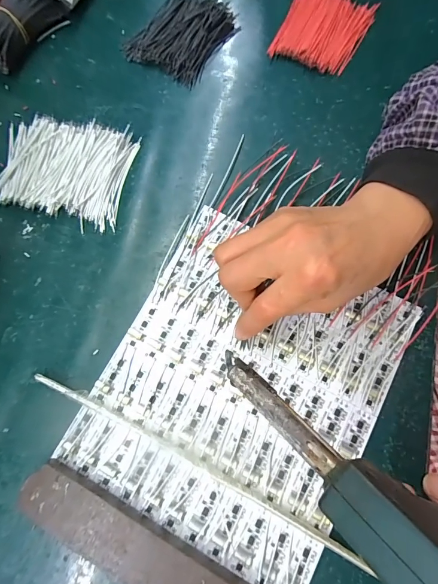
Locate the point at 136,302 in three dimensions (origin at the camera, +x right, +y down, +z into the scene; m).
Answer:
(-0.068, 0.009, 0.283)

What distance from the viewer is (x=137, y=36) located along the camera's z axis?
0.354 m

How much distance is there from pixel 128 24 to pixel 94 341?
329 mm

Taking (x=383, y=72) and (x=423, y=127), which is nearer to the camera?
(x=423, y=127)

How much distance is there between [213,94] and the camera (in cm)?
33.6

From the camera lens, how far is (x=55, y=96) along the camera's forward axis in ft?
1.119

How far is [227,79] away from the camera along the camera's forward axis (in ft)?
1.117

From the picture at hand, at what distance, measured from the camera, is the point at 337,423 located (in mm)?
251

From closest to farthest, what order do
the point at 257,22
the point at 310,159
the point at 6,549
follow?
1. the point at 6,549
2. the point at 310,159
3. the point at 257,22

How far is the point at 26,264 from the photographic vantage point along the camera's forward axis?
0.971ft

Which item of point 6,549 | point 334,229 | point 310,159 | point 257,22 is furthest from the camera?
point 257,22

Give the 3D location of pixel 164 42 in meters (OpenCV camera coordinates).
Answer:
(-0.053, -0.245, 0.340)

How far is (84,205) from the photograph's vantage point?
0.304 meters

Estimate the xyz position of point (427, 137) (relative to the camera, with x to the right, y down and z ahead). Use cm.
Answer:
(13.9, -10.2, 22.7)

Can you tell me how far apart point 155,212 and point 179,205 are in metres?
0.022

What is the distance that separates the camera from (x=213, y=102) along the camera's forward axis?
335 mm

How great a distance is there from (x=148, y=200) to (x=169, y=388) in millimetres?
164

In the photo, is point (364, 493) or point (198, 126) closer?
point (364, 493)

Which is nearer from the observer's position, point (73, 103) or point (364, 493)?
point (364, 493)

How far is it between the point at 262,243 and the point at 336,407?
13.6 cm

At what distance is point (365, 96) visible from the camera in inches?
12.87

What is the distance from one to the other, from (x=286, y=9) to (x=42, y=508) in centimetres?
49.5

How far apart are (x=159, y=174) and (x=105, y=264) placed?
0.096m
